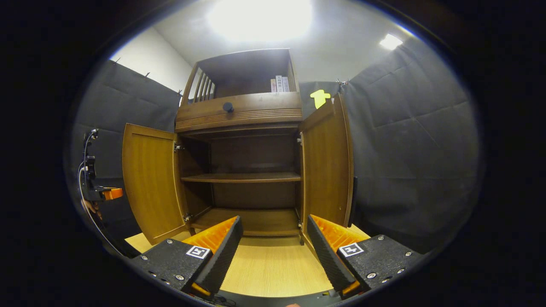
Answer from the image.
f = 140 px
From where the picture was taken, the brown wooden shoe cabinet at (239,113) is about fifty centimetres away.
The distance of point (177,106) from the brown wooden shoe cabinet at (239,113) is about one hundred fifteen centimetres.
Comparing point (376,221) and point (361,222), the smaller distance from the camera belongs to point (376,221).
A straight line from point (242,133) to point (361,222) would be one hundred four centimetres long.
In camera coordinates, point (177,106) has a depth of one hundred nine centimetres.
